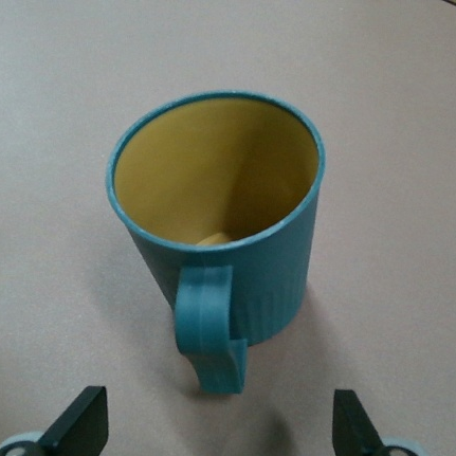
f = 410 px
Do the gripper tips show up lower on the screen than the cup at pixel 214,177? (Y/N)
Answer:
Y
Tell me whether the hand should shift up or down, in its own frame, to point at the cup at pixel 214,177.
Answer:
up
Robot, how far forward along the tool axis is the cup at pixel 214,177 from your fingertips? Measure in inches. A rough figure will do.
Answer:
2 inches
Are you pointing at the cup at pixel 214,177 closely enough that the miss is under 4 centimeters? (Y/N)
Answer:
N
